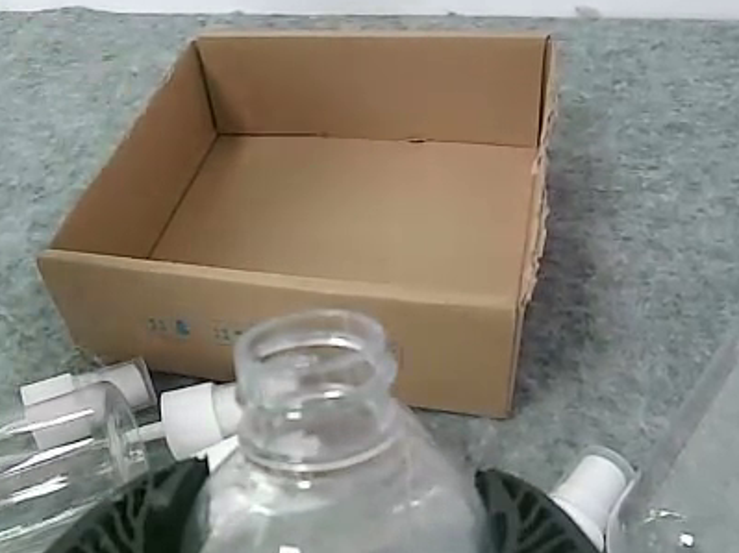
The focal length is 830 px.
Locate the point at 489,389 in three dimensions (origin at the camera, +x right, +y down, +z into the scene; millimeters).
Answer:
(37, 35, 259)

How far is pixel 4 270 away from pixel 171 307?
122mm

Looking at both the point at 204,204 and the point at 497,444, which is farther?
the point at 204,204

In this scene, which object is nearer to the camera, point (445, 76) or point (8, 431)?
point (8, 431)

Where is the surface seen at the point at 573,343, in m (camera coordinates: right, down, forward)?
(0.070, 0.023, 0.291)

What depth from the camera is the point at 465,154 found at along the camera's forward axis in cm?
37.1

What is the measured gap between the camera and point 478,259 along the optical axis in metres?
0.323

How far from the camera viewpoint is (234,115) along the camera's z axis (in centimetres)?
38.9

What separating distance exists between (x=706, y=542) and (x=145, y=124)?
0.247 m

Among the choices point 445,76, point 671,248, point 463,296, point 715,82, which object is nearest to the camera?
point 463,296

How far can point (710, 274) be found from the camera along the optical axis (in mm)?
309

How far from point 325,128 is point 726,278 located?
0.181 meters

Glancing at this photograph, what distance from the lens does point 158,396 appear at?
284 mm

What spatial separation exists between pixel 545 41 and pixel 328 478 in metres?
0.268

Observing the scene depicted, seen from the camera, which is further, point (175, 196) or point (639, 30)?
point (639, 30)

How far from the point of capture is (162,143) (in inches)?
13.54

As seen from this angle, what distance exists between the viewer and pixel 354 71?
362mm

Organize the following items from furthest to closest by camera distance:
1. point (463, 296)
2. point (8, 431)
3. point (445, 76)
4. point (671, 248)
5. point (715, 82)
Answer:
point (715, 82) > point (445, 76) > point (671, 248) > point (8, 431) > point (463, 296)

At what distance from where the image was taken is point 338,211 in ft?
1.154

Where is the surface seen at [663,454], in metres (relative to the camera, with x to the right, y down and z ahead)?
(0.088, 0.054, 0.254)

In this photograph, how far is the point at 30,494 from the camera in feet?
0.854

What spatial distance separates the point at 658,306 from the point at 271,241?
0.150 m

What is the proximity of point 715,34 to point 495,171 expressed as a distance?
154 millimetres
